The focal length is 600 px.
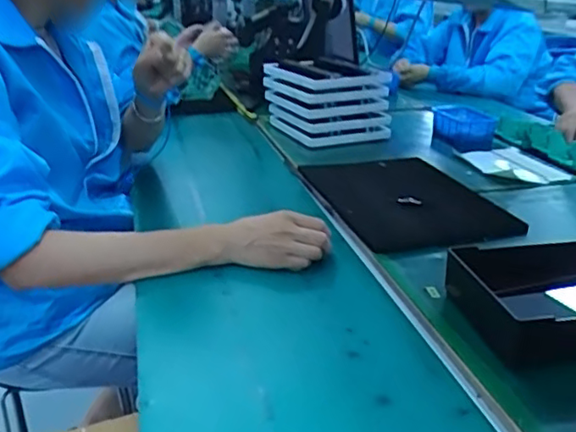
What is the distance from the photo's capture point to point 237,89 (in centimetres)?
173.9

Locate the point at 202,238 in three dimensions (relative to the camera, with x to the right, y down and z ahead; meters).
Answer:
(-0.111, 0.029, 0.777)

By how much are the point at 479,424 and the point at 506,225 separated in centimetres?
43.3

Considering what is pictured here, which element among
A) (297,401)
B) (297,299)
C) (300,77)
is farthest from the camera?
(300,77)

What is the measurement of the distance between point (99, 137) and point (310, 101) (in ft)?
1.377

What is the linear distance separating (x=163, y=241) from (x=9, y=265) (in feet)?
0.590

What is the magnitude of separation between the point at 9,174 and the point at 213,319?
30.6cm

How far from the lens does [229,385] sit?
597 millimetres

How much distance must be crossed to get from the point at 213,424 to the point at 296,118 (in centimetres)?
82.4

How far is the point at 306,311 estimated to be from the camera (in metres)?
0.700

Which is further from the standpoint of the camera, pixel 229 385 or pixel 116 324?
pixel 116 324

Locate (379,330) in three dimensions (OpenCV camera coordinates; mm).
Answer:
(99, 125, 643)

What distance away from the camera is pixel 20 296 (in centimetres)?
92.3

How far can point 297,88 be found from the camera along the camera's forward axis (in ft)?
4.113

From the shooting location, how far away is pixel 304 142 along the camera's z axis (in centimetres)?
125.6

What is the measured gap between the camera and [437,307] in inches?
26.80

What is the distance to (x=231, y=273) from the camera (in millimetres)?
780

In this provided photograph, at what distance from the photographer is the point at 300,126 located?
1.259m

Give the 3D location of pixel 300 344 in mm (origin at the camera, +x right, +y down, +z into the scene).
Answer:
(13, 138, 643)

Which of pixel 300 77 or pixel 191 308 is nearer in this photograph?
pixel 191 308

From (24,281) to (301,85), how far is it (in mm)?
707

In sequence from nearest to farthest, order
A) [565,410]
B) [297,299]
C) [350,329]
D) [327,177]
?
1. [565,410]
2. [350,329]
3. [297,299]
4. [327,177]

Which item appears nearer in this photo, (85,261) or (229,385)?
(229,385)
